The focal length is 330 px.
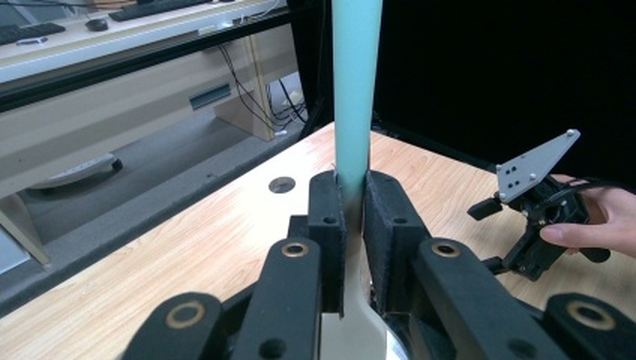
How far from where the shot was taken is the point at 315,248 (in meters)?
0.071

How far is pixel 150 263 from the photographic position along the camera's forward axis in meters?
0.474

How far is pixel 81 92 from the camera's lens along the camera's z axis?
120.1 cm

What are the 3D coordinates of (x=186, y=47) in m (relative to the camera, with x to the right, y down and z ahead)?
(-0.474, -0.480, 1.168)

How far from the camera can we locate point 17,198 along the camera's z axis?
1503 mm

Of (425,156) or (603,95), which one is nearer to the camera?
(425,156)

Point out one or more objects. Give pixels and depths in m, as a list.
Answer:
- teal utensil (354, 83): 0.083 m

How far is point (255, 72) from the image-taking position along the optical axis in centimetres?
173.6

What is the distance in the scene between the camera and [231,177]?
5.510 feet

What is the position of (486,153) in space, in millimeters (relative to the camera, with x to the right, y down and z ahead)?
(531, -84, 1023)

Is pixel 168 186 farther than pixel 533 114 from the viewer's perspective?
Yes

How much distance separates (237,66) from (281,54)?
0.928 feet

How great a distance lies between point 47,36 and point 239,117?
1010mm

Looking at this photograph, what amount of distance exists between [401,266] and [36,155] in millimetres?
1512

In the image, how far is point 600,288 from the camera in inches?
15.01

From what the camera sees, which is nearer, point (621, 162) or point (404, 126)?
point (621, 162)

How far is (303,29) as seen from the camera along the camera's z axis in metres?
1.495

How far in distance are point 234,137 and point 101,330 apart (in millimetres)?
1703
